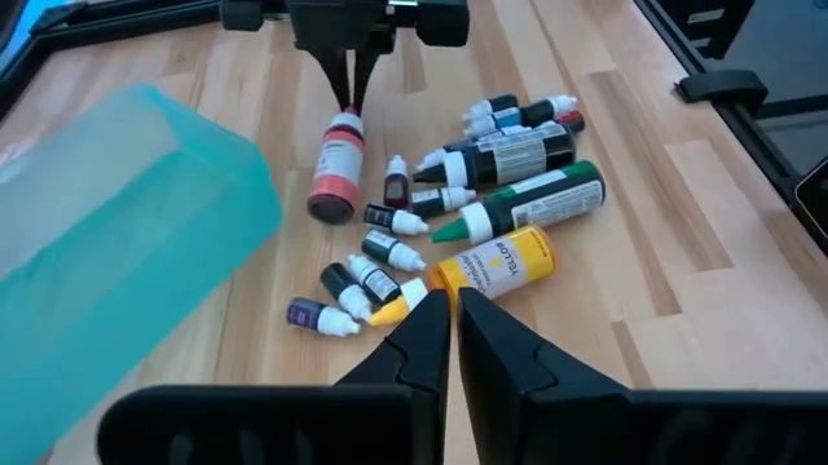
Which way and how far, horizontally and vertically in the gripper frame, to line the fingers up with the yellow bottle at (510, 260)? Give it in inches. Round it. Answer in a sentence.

The in-plane displacement from the gripper axis to the yellow bottle at (510, 260) amounts to 2 inches right and 2 inches down.

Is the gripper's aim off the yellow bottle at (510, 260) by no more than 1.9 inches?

No.

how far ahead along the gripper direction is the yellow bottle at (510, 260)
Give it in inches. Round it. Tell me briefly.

Around 5 inches to go.

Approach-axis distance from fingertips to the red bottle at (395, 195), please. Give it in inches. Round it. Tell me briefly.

Around 8 inches forward.

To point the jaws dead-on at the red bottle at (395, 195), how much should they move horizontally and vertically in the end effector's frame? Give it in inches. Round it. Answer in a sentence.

Aligning the claw with the red bottle at (395, 195) in gripper coordinates takes 1 inch left and 1 inch down.

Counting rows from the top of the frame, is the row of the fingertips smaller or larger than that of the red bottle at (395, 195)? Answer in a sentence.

The row number is larger for the fingertips.

